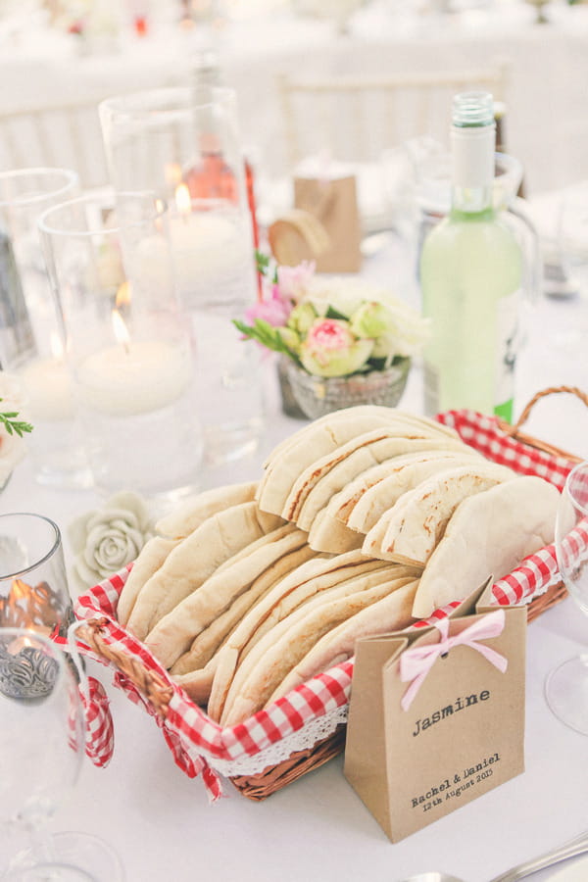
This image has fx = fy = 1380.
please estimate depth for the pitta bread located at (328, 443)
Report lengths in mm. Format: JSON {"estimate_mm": 1104}
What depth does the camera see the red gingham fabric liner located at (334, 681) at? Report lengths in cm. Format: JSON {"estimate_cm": 95}
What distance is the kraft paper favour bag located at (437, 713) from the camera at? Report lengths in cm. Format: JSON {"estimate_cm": 96}
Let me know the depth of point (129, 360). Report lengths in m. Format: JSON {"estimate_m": 1.24}
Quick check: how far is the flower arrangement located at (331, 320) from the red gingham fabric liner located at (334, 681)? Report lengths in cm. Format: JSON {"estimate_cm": 42}
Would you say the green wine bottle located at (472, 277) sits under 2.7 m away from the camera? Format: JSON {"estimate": true}
